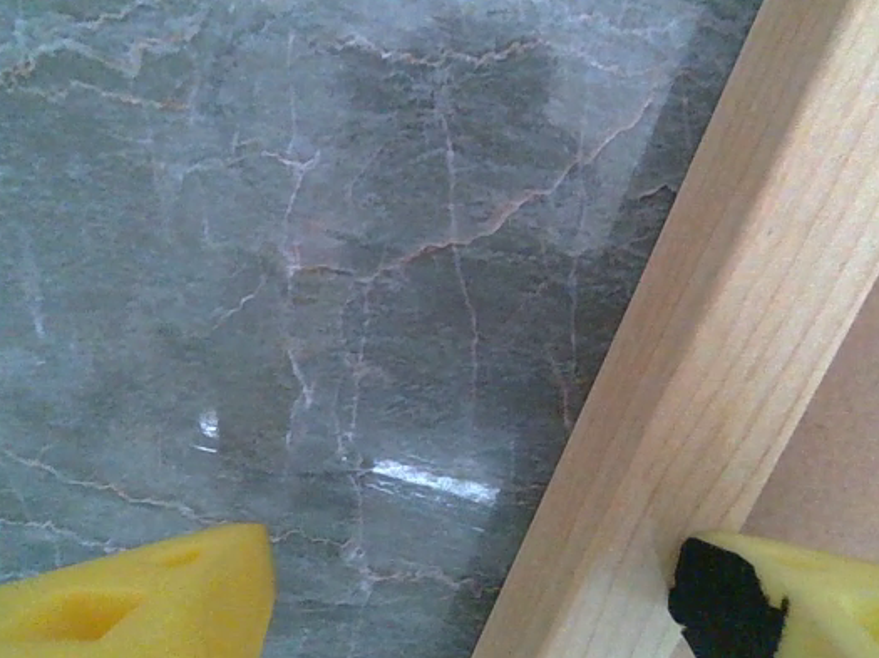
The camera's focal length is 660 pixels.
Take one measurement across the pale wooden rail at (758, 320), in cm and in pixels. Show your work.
True span ~ 2.8 cm
Endpoints: (647, 269), (832, 354)
Apparent span = sqrt((832 - 647)**2 + (354 - 269)**2) = 204 px
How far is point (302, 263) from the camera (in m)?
0.10
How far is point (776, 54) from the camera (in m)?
0.08
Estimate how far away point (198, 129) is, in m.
0.09
